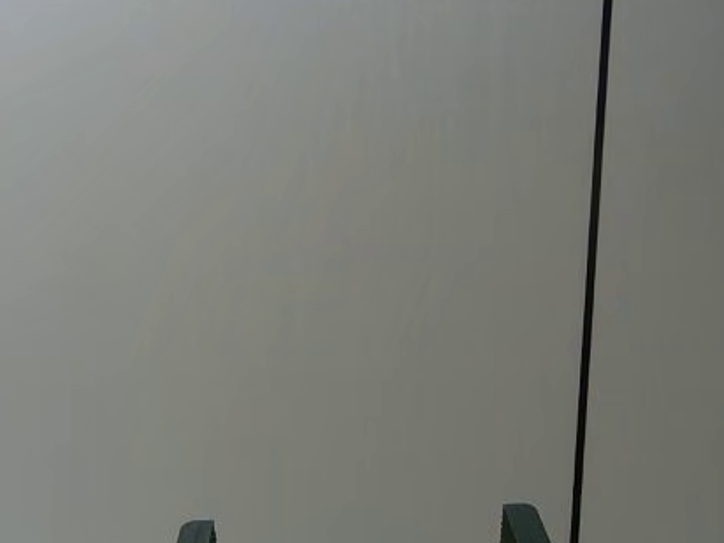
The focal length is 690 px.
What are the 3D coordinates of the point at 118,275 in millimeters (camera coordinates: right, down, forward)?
(-148, 2, 419)

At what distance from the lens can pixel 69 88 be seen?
0.439 meters

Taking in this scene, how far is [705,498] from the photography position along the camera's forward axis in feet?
1.040

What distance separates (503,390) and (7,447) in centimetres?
31.9

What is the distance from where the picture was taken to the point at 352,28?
15.17 inches

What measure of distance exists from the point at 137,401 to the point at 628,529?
0.920 feet

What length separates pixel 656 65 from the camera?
1.112 feet

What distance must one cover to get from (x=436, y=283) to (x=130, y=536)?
24.1 cm

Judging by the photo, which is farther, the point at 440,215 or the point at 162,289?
the point at 162,289

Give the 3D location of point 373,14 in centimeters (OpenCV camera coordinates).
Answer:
(0.6, -13.7, 38.3)

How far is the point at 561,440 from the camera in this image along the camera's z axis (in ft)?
1.108

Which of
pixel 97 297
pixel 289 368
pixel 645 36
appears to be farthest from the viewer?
pixel 97 297

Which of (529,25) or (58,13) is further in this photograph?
(58,13)

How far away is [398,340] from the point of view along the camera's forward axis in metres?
0.366

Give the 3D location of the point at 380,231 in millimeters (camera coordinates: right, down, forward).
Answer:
(10, -21, 372)

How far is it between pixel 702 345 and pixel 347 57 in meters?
0.233

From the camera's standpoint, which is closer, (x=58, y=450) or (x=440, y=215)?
(x=440, y=215)

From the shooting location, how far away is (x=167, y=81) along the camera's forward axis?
417 millimetres

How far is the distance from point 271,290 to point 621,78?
0.685ft

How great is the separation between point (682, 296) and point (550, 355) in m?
0.066

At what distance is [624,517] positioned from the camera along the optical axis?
0.327 metres

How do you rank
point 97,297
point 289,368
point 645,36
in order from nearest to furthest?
point 645,36, point 289,368, point 97,297

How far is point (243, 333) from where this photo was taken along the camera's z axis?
1.285ft
